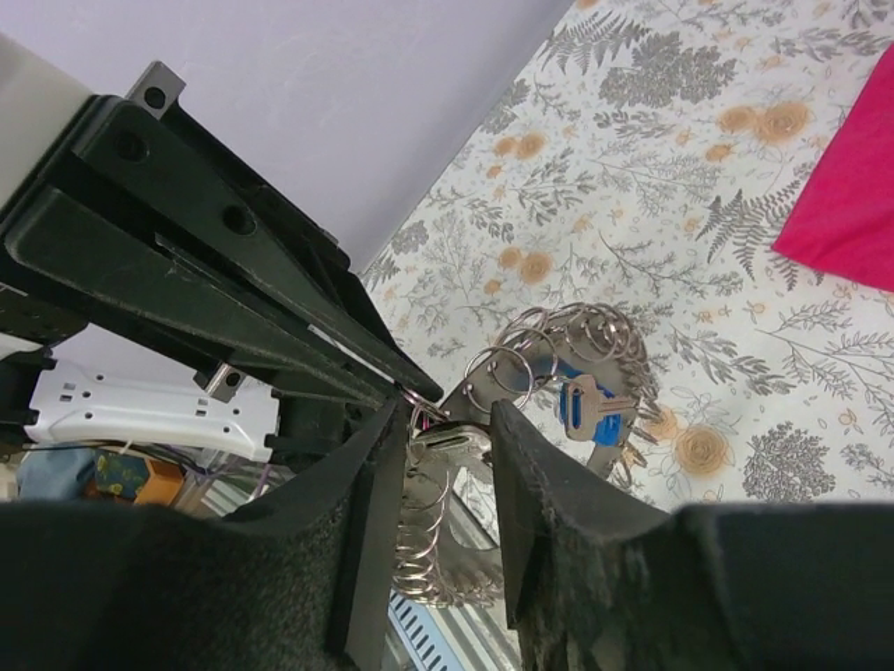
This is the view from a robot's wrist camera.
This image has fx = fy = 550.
gripper tip distance to the key at column 581, row 392:
7.2 cm.
left or right from the fingertips to the red cloth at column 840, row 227:
Right.
gripper advance to level with the red cloth:
25.1 cm.
